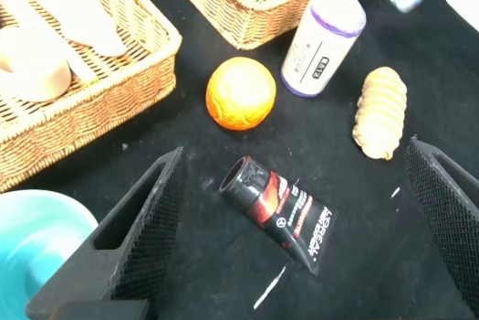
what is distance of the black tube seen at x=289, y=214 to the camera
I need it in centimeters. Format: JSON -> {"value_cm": 28.6}
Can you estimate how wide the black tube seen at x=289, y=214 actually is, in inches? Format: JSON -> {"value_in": 2.2}
